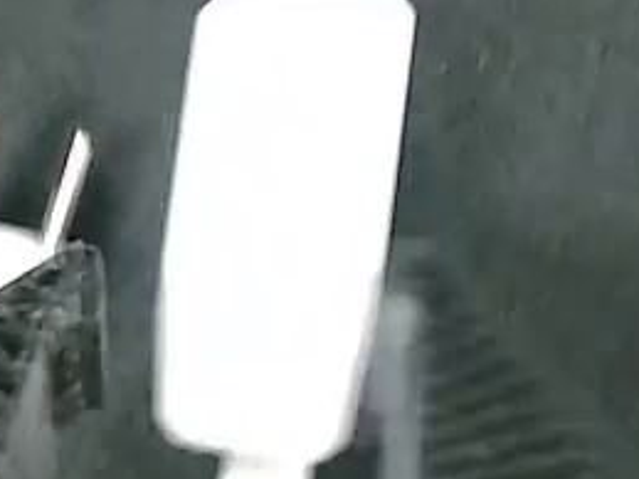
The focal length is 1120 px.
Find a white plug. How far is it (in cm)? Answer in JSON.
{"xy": [294, 97], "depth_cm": 12.3}
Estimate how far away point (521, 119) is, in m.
0.15
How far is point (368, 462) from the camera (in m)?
0.14
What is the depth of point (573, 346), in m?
0.15
